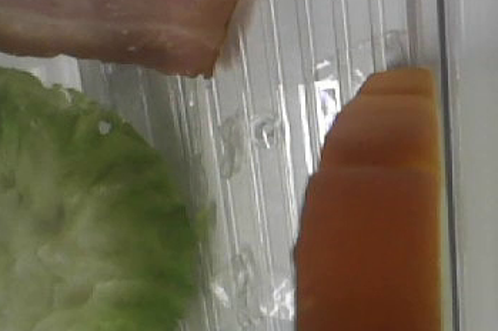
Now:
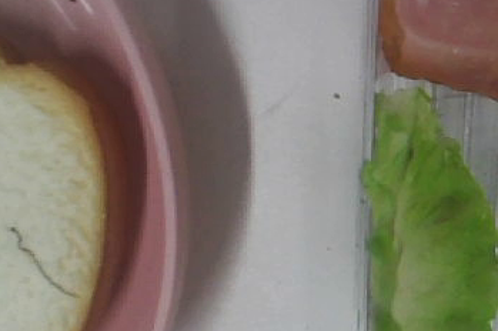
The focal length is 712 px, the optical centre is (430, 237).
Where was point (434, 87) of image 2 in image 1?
[101, 62]
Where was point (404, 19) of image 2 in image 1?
[21, 5]
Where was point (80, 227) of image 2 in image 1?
out of view
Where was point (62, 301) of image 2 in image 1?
out of view
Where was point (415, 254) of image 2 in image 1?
[91, 218]
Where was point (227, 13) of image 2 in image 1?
out of view
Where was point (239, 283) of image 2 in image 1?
out of view
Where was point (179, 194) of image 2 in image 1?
out of view
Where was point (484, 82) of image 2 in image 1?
[136, 53]
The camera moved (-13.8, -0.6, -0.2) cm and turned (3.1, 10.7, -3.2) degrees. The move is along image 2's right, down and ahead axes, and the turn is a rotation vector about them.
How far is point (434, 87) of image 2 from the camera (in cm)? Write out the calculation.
Same point in image 1: (101, 62)
Lens distortion: small
With the camera's turn undone = (101, 62) rotated by (-3.1, -10.7, 3.2) degrees = (-61, 61)
Parallax in x = -61 − 434 = -495 px
Pixels from centre = -61 − 430 = -491 px
Depth = (focal length × move right − pixels from centre × move ahead) ÷ parallax = (712 × (-13.8) − (-491) × (-0.2)) ÷ (-495) = (-9825.6 − 98.2) ÷ (-495) = -9923.8 ÷ (-495) = 20.0 cm
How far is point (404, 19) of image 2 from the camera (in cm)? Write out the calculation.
Same point in image 1: (21, 5)
Lens distortion: too large to triangulate
Estimated depth ≈ 18.0 cm
